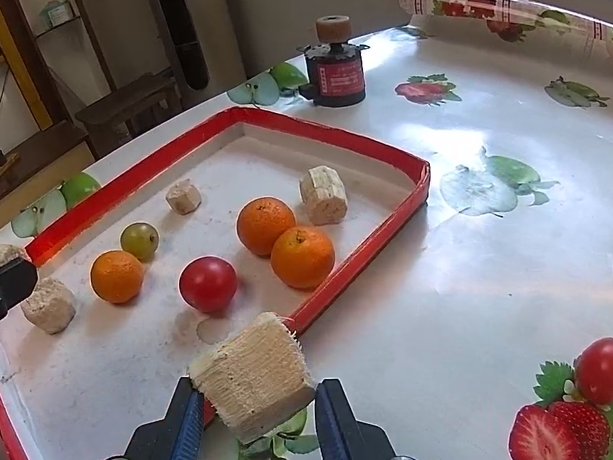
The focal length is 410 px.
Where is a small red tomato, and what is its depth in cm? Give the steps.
Pixel: (206, 280)
Endpoints: (182, 270), (233, 296)
Size in pixels = √((233 - 182)² + (296 - 270)²) = 57 px
Physical size ≈ 3.2 cm
Depth = focal length · physical size / size in pixels = 410 · 3.2 / 57 = 23.0 cm
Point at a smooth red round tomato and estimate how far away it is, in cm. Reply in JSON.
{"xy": [604, 365], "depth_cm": 13.8}
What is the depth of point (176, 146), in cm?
34.3
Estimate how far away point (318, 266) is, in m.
0.223
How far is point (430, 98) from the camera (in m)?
0.369
